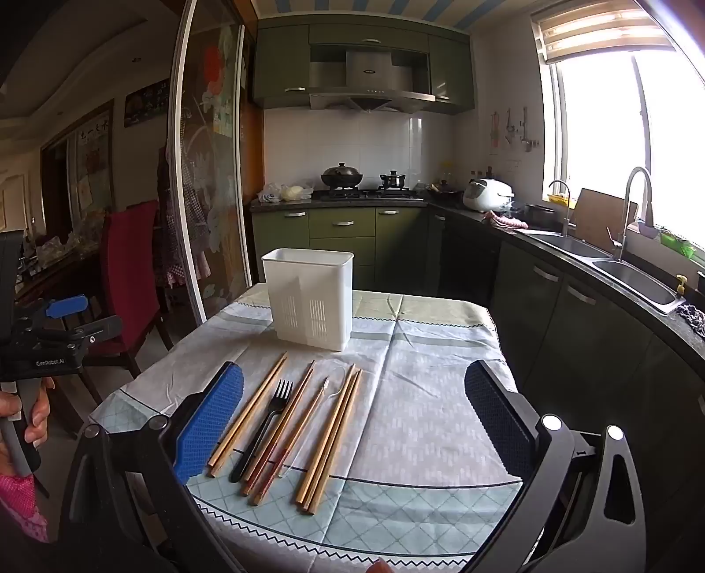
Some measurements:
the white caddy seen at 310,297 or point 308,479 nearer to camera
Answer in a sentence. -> Pretty sure it's point 308,479.
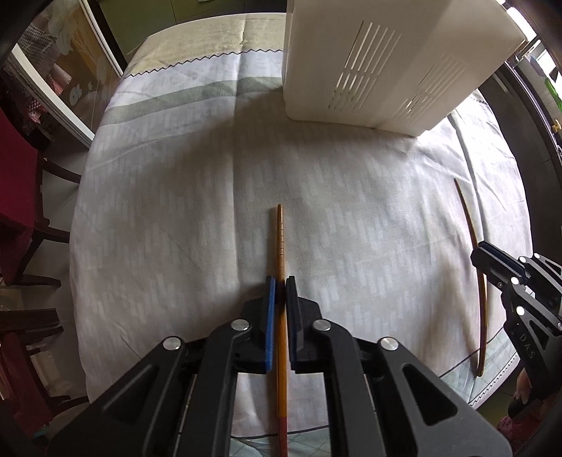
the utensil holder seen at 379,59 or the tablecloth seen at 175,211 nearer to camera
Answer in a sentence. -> Pretty sure it's the utensil holder.
